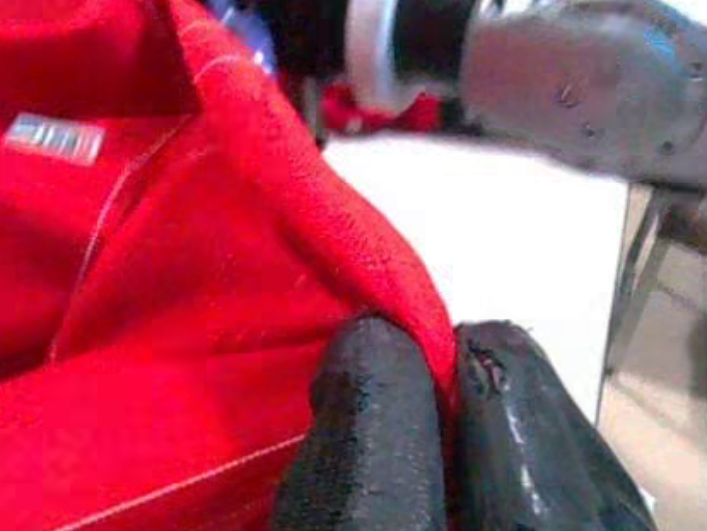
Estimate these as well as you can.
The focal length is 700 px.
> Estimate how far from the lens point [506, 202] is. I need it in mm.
422 mm
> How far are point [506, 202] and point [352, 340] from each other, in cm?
35.9 cm
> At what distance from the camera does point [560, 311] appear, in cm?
33.5 cm
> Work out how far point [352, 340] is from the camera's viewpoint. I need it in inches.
3.1 in
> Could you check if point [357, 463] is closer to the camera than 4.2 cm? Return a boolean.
false
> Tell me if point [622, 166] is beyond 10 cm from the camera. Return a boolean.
true
